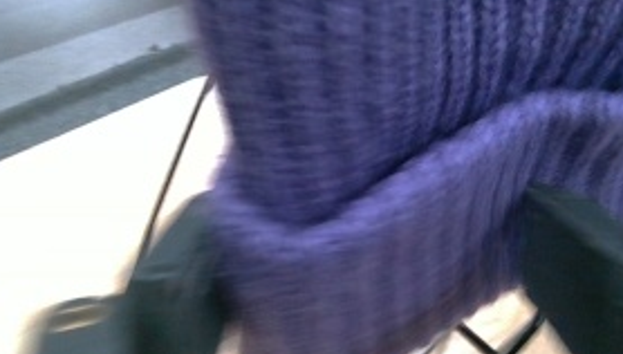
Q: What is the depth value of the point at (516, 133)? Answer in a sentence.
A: The depth of the point at (516, 133) is 9.5 cm.
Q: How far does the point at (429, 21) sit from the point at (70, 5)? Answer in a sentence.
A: A straight line from the point at (70, 5) to the point at (429, 21) would be 177.9 cm long.
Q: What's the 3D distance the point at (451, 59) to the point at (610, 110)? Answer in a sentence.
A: The straight-line distance between the point at (451, 59) and the point at (610, 110) is 4.0 cm.
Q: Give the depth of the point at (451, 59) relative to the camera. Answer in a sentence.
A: The point at (451, 59) lies at roughly 8.6 cm from the camera.
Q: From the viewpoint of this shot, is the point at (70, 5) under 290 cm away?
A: Yep
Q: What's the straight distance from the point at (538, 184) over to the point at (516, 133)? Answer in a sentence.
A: The straight-line distance between the point at (538, 184) and the point at (516, 133) is 1.2 cm.
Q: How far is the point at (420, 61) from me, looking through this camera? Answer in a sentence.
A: From where the picture was taken, the point at (420, 61) is about 8.3 cm away.
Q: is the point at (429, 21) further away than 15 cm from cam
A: Nope
